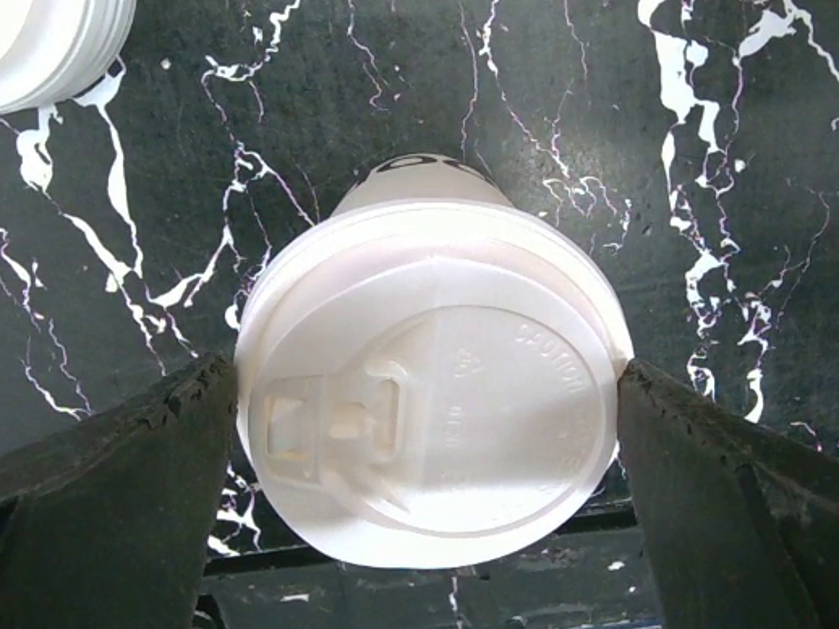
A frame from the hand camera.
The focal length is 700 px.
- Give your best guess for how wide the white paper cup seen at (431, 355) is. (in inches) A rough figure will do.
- 3 in
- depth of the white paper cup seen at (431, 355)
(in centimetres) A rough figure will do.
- 14 cm
